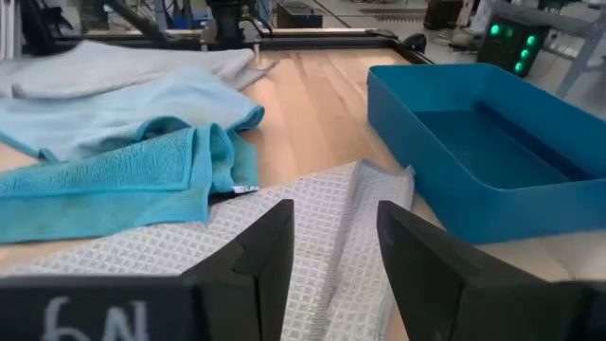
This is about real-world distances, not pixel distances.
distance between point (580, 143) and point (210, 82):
42.4 cm
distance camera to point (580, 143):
31.4 cm
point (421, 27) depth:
385.0 cm
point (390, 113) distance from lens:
34.3 cm
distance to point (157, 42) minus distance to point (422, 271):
53.7 cm
